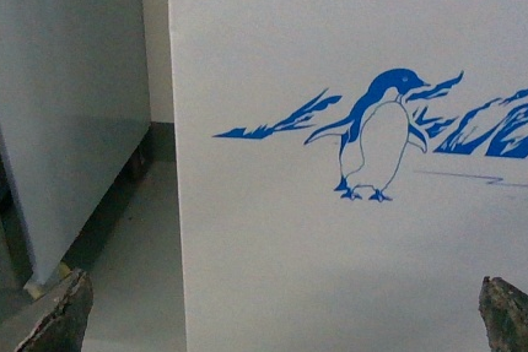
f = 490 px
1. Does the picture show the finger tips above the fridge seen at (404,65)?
no
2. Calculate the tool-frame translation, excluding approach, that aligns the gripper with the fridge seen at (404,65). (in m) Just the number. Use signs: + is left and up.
[-0.117, -0.036]
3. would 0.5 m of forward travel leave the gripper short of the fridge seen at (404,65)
no
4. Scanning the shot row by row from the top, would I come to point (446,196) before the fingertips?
yes
